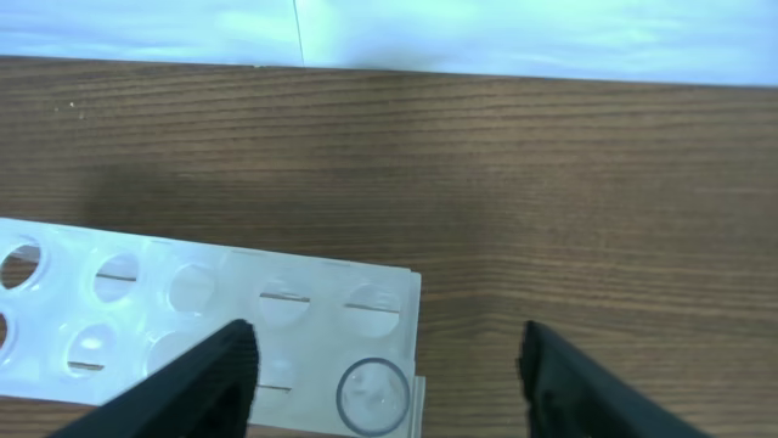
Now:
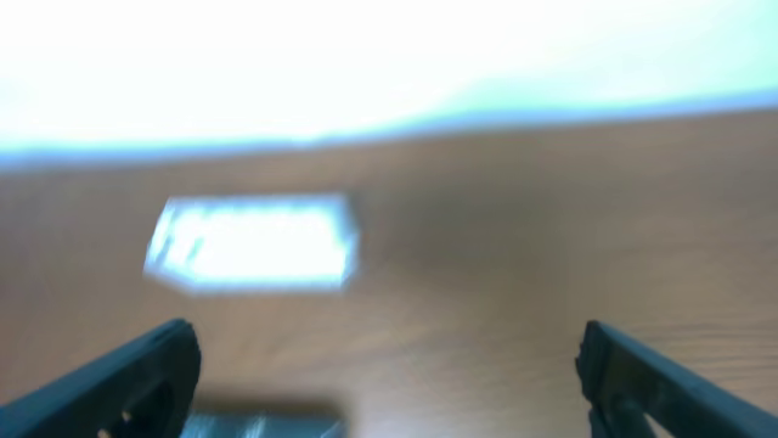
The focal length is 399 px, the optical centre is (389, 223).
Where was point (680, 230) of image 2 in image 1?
out of view
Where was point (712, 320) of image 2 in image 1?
out of view
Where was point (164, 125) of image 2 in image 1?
out of view
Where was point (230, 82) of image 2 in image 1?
out of view
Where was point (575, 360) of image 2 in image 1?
on the gripper
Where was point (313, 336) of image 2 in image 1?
out of view
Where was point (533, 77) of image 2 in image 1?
out of view
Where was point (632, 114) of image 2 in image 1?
out of view
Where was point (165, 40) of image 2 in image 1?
out of view
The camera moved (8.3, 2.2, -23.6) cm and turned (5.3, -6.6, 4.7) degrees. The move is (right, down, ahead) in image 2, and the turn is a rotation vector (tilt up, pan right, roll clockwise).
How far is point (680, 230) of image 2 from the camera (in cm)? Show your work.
Match in image 1: out of view, so can't triangulate
Estimated depth ≈ 44.1 cm
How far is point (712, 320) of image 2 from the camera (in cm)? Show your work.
Match in image 1: out of view, so can't triangulate
Estimated depth ≈ 39.7 cm
